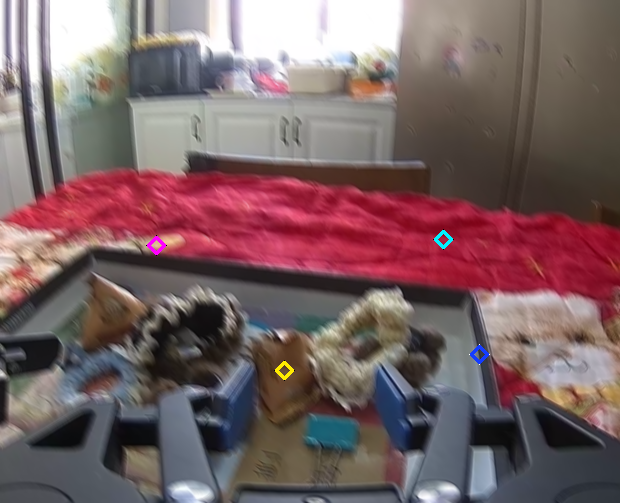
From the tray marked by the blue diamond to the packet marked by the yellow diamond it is 11.8 cm.
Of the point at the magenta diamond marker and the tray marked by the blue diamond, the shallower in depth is the tray marked by the blue diamond.
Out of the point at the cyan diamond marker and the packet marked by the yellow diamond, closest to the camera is the packet marked by the yellow diamond.
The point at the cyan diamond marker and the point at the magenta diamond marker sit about 31.7 cm from each other.
